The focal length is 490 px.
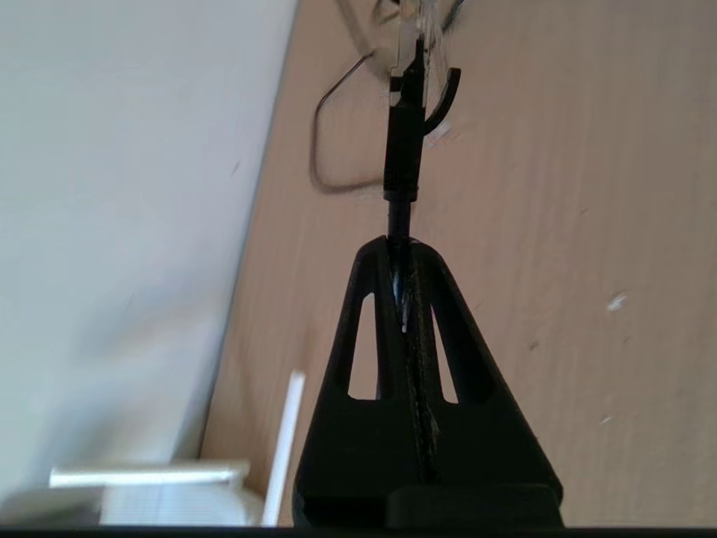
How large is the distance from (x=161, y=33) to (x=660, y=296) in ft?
1.585

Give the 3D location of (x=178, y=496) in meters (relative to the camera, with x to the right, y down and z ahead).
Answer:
(-0.201, 0.253, 0.532)

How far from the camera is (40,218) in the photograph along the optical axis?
38.6 centimetres

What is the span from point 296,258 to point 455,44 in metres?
0.295

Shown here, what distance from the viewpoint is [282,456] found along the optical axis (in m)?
0.499

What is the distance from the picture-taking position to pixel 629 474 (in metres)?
0.337

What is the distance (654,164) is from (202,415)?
51.6 cm

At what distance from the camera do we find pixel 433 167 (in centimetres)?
49.7

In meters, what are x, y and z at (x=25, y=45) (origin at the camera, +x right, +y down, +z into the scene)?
(-0.253, -0.169, 0.365)

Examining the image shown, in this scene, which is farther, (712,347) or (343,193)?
(343,193)

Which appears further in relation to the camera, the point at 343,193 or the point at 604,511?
the point at 343,193

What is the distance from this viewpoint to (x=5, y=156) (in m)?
0.361

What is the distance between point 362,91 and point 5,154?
37.1 cm

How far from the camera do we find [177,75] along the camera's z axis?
0.473 metres

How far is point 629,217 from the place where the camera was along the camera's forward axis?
37.9 cm

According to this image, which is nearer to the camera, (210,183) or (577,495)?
(577,495)

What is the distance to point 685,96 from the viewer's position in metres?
0.377

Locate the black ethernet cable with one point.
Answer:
(402, 149)

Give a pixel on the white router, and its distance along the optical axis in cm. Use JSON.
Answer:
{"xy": [124, 498], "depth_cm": 47.8}
